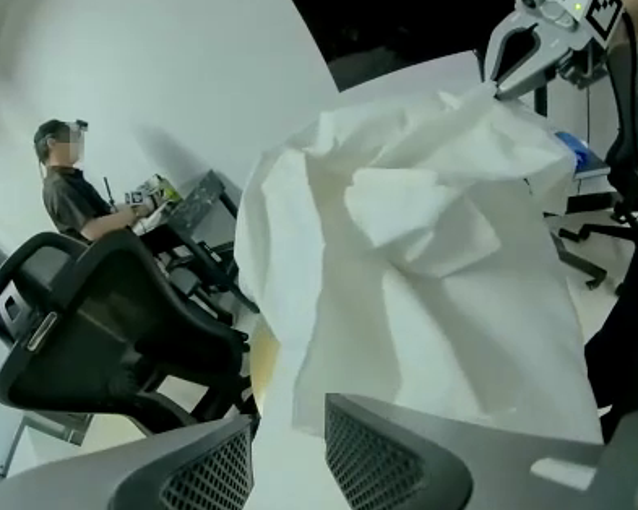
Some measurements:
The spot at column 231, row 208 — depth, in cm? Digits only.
149.5
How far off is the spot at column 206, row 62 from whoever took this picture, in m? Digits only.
0.915
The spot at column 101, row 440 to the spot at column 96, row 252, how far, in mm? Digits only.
2106
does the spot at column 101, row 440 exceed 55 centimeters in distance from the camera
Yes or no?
Yes
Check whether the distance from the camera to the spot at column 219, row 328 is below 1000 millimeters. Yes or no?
Yes
